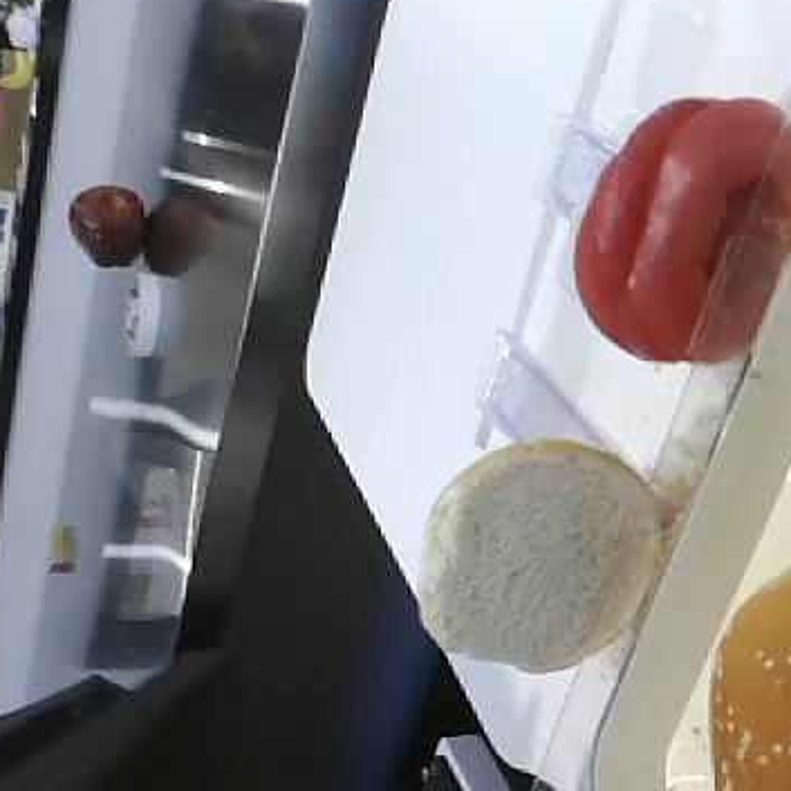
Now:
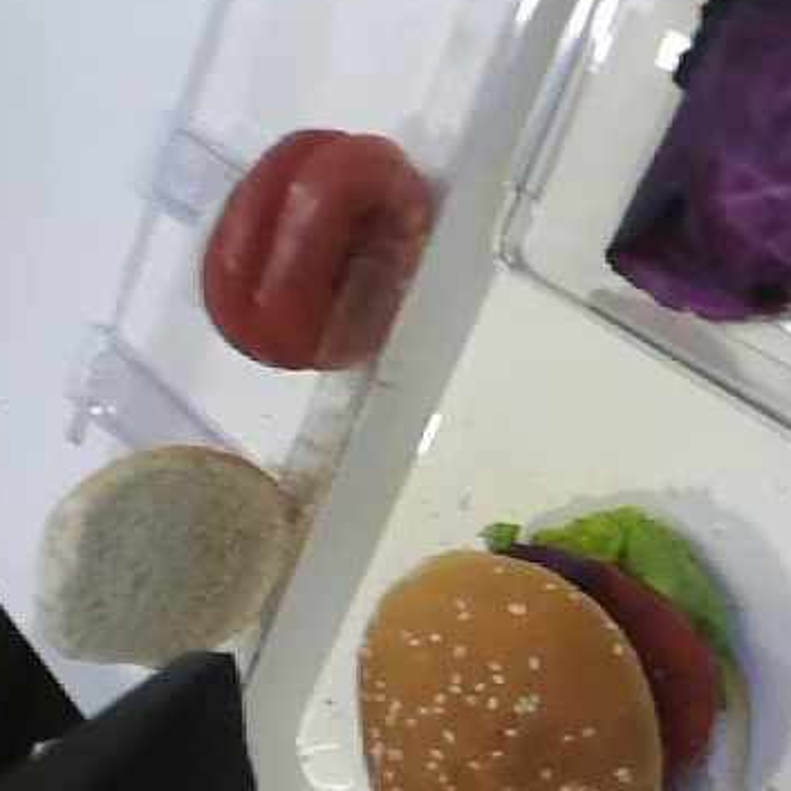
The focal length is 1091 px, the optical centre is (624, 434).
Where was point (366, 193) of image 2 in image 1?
[742, 163]
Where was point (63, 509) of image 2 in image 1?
[444, 497]
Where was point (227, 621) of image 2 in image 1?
[599, 631]
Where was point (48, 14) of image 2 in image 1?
[472, 43]
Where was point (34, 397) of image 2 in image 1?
[451, 404]
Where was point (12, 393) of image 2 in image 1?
[434, 400]
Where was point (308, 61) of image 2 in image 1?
[695, 42]
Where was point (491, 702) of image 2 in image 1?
out of view
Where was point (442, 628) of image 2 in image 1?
out of view
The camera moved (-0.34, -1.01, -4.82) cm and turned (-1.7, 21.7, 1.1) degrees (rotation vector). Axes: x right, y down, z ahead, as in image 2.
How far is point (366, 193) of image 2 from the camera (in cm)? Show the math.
In image 1: (742, 163)
Lens distortion: small
Without the rotation = (742, 163) rotated by (1.7, -21.7, -1.1) degrees = (314, 120)
Parallax in y = 120 - 193 = -73 px
Pixels from centre = 120 - 434 = -314 px
Depth = (focal length * move down - pixels from centre * move ahead) / parallax = (1091 * (-1.01) - (-314) * (-4.82)) / (-73) = (-1101.91 - 1513.48) / (-73) = -2615.39 / (-73) = 35.8 cm
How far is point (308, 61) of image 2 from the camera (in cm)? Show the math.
In image 1: (695, 42)
Lens distortion: small
Without the rotation = (695, 42) rotated by (1.7, -21.7, -1.1) degrees = (260, -14)
Parallax in y = -14 - 61 = -75 px
Pixels from centre = -14 - 434 = -448 px
Depth = (focal length * move down - pixels from centre * move ahead) / parallax = (1091 * (-1.01) - (-448) * (-4.82)) / (-75) = (-1101.91 - 2159.36) / (-75) = -3261.27 / (-75) = 43.5 cm
